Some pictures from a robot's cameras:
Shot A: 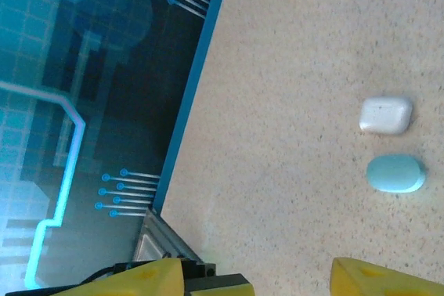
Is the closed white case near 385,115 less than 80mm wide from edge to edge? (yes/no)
yes
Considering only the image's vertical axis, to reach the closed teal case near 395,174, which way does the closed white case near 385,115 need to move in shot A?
down
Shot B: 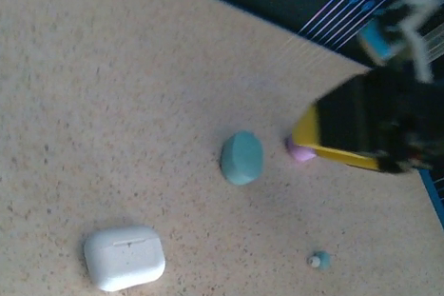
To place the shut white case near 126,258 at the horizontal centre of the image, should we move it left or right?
right
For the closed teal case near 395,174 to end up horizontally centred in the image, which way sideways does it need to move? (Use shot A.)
left
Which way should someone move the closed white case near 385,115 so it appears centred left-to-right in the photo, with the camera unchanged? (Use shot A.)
left
